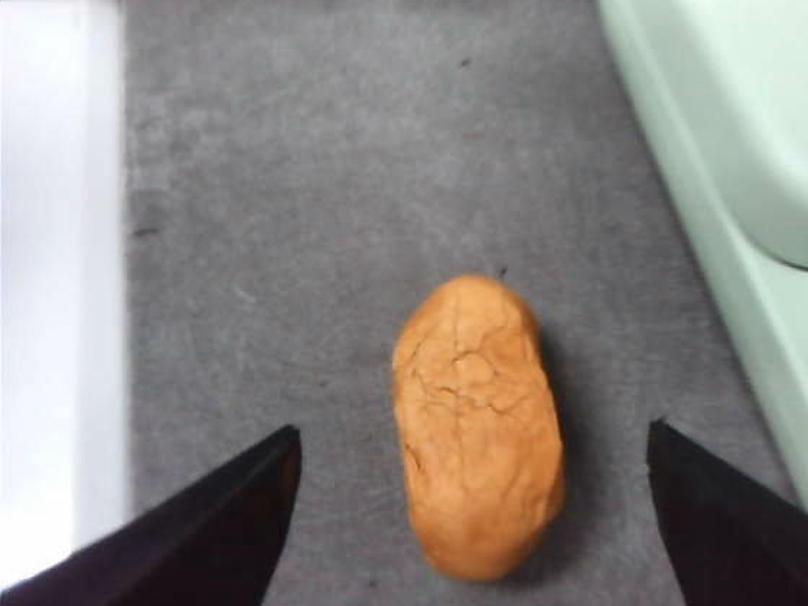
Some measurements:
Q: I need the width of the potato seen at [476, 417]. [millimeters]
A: 46 mm
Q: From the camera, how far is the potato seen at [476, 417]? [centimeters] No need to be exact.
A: 19 cm
